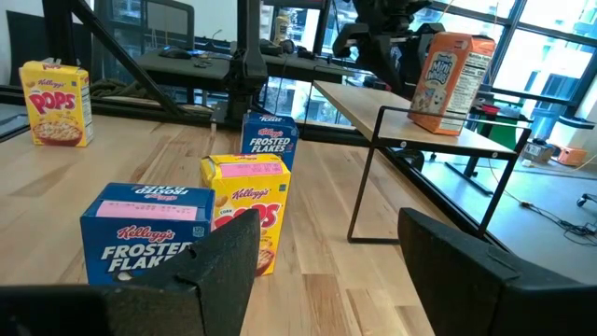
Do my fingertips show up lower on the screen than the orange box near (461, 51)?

yes

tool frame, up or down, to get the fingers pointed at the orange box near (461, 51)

up

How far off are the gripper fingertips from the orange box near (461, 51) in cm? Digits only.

34.8

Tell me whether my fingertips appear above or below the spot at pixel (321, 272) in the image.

above

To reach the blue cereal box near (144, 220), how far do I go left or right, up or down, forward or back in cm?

10.5 left, 3.5 down, 6.0 forward

